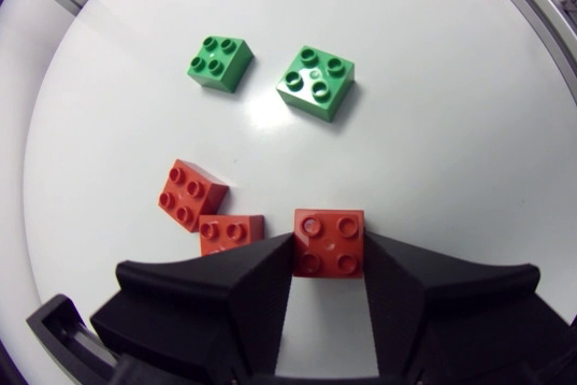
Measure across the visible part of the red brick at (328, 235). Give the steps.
Physical size: about 3.1 cm
Edges: (328, 278), (329, 210)
Apparent size = sqrt((329 - 328)^2 + (278 - 210)^2) = 68 px
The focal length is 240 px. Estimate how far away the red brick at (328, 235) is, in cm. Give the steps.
Distance from the camera = focal length * physical size / apparent size = 240 * 3.1 / 68 = 10.9 cm
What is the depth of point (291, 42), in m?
0.14
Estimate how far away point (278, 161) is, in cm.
13.5
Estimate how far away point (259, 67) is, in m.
0.14
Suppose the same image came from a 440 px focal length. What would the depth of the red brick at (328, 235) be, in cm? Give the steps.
Distance from the camera = focal length * physical size / apparent size = 440 * 3.1 / 68 = 20.1 cm
